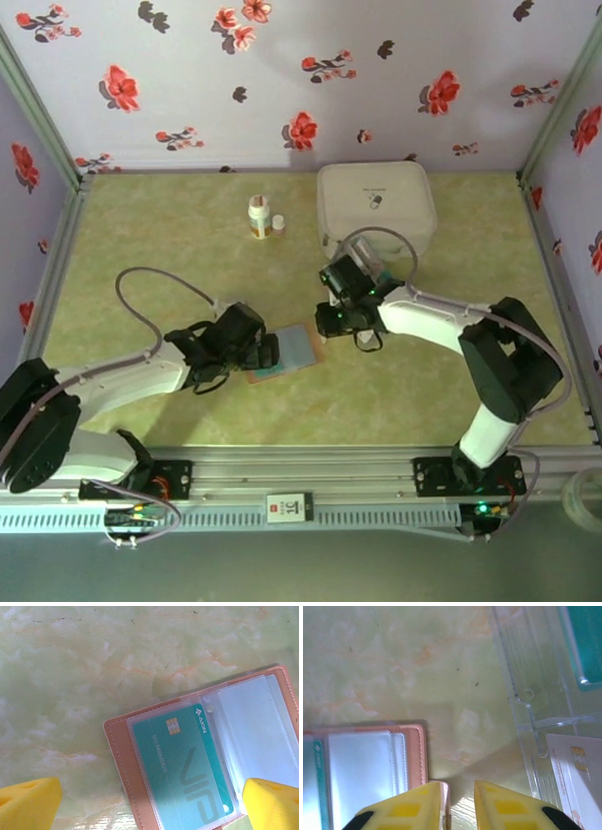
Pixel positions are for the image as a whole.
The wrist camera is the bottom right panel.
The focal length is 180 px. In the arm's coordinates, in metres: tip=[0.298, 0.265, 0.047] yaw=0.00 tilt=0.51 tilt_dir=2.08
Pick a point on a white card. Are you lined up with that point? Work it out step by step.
White card: at (576, 774)
Where the gripper would land: (469, 771)
Gap right in the image ~ 0.058 m
Gap up in the image ~ 0.007 m
Image right, in the arm's axes = (cos(yaw), sin(yaw)) = (cos(0.00), sin(0.00)) = (1.000, 0.000)
Image up, in the arm's axes = (-sin(yaw), cos(yaw)) = (0.000, 1.000)
Move = gap right * image right + gap up * image up = 0.058 * (1.000, 0.000) + 0.007 * (0.000, 1.000) = (0.058, 0.007) m
Target = tip + move = (0.298, 0.265) + (0.058, 0.007) = (0.356, 0.272) m
Length of the move = sqrt(0.058**2 + 0.007**2) = 0.058 m
Lined up (within 0.02 m)? 0.058 >= 0.02, so no
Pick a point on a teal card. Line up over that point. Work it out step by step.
Teal card: at (585, 643)
Where the gripper would land: (469, 771)
Gap right in the image ~ 0.059 m
Gap up in the image ~ 0.066 m
Image right, in the arm's axes = (cos(yaw), sin(yaw)) = (cos(0.00), sin(0.00)) = (1.000, 0.000)
Image up, in the arm's axes = (-sin(yaw), cos(yaw)) = (0.000, 1.000)
Move = gap right * image right + gap up * image up = 0.059 * (1.000, 0.000) + 0.066 * (0.000, 1.000) = (0.059, 0.066) m
Target = tip + move = (0.298, 0.265) + (0.059, 0.066) = (0.357, 0.331) m
Length of the move = sqrt(0.059**2 + 0.066**2) = 0.089 m
Lined up to begin with (within 0.02 m)? 0.089 >= 0.02, so no
